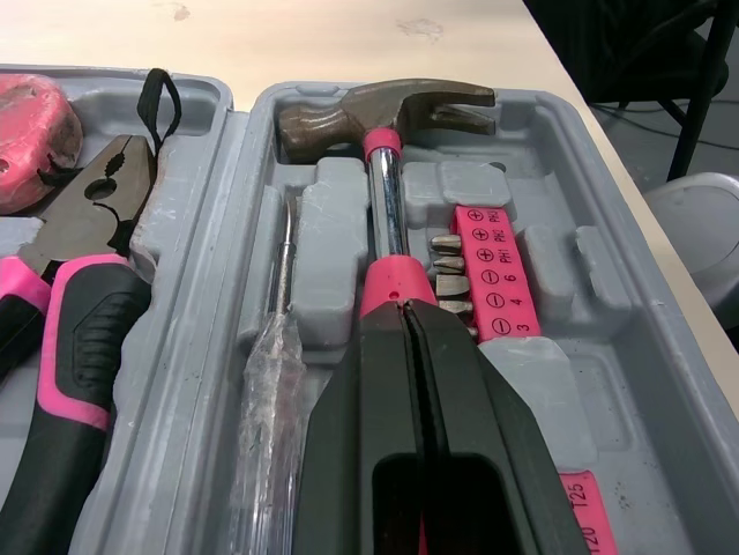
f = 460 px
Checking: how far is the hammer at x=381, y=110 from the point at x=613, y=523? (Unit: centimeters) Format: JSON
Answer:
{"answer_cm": 13.7}
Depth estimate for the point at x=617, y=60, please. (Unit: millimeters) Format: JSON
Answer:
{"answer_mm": 721}
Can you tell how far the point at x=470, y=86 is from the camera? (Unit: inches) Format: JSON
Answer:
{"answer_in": 6.6}
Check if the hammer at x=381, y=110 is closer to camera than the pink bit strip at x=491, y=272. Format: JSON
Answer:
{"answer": false}
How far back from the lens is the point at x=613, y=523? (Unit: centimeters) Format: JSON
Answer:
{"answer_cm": 9.8}
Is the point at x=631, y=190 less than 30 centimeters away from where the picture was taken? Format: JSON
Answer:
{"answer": true}
